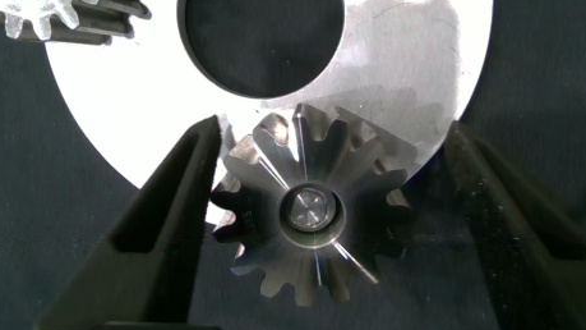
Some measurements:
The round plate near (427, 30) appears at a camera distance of 122 millimeters.
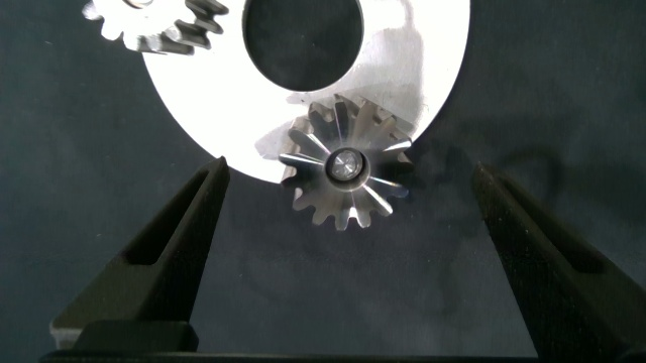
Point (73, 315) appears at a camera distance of 66 millimeters.
